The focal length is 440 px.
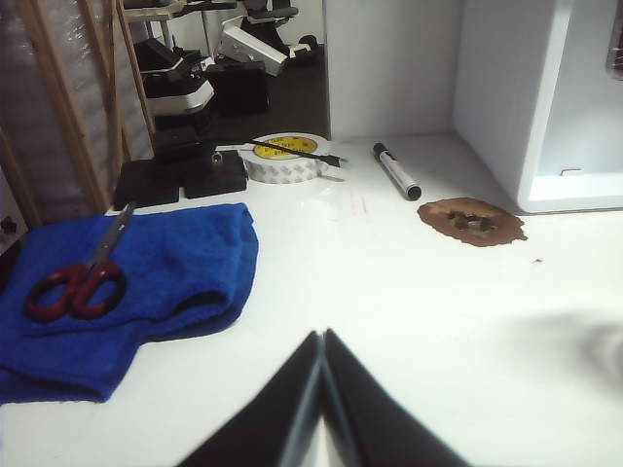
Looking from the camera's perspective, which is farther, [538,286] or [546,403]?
[538,286]

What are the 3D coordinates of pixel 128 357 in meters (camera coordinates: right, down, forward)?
(-0.134, 0.086, 0.311)

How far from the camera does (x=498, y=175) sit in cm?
47.7

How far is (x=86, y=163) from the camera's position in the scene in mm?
1784

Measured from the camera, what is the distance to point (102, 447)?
10.35 inches

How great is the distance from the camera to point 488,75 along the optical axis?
49.9 centimetres

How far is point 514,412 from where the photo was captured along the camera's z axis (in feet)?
0.854

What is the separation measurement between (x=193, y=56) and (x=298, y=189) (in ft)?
9.365

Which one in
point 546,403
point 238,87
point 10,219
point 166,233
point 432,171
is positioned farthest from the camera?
point 238,87

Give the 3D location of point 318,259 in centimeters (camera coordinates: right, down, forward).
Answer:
(-0.1, 2.2, 40.2)

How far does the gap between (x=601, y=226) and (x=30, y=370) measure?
478mm

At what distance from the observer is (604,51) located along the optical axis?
38.4 cm

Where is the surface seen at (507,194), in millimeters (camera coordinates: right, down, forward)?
(191, -42, 452)

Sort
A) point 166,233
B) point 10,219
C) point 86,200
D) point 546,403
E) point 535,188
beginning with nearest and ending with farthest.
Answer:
point 546,403 < point 166,233 < point 535,188 < point 10,219 < point 86,200

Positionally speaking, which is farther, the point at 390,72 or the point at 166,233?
the point at 390,72

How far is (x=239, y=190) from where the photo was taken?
21.12 inches

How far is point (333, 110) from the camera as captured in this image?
25.72 inches

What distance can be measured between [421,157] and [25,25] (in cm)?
162.1

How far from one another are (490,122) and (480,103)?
0.132ft

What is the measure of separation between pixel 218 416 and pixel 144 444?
4.4 centimetres

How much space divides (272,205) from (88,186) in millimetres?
1629

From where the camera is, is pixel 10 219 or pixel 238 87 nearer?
pixel 10 219

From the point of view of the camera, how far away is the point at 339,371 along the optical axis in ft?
0.265
